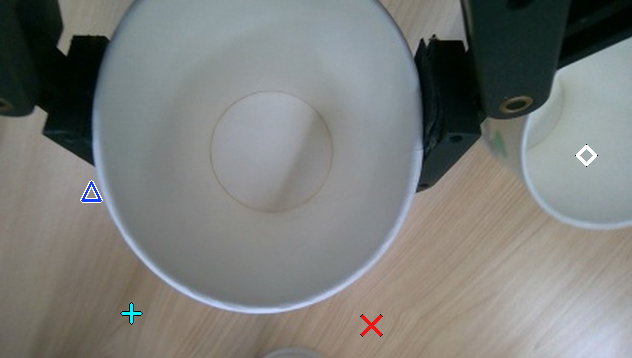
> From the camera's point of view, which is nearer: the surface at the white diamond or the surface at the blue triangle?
surface at the white diamond
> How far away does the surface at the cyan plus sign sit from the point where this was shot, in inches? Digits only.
9.8
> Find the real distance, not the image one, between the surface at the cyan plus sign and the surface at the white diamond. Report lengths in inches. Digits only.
12.4
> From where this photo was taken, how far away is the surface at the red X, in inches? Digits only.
9.6
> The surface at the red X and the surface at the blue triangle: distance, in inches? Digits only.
8.7
